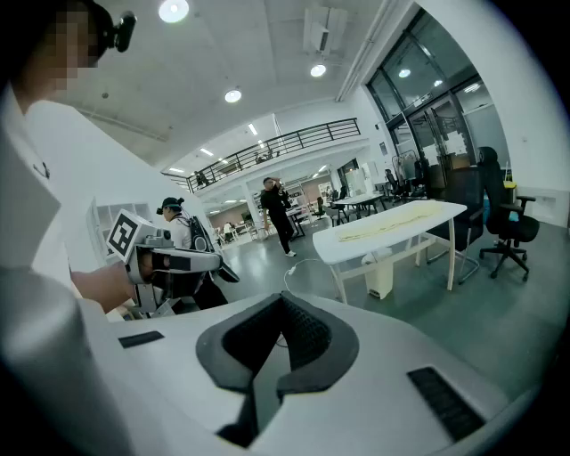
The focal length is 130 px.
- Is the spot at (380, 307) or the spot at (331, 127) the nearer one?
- Between the spot at (380, 307) and the spot at (331, 127), the one more in the foreground is the spot at (380, 307).
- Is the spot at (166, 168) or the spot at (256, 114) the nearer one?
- Between the spot at (166, 168) and the spot at (256, 114), the one more in the foreground is the spot at (256, 114).
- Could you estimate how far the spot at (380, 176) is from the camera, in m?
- The range from the camera to the spot at (380, 176) is 4.58 meters.
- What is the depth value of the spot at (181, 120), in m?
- By my estimate, the spot at (181, 120) is 3.89 meters from the camera.
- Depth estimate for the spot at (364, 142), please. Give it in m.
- Seen from the camera, the spot at (364, 142) lies at a depth of 4.53 meters.
